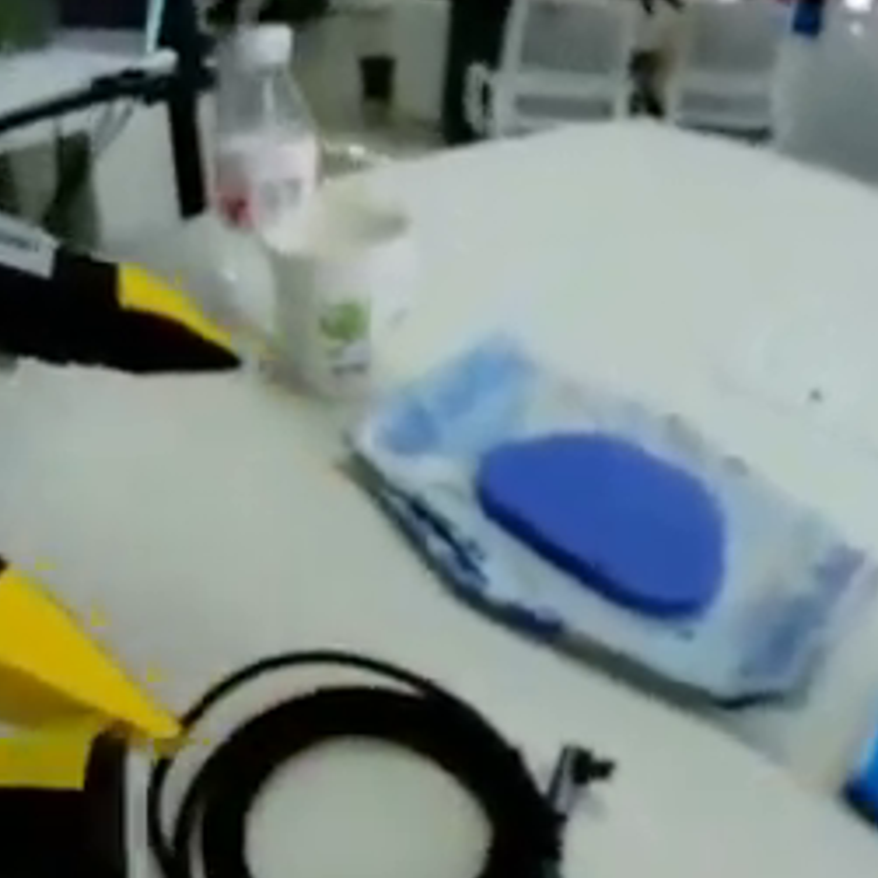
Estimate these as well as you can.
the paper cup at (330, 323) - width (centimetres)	6.7
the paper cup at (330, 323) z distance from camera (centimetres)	34.4
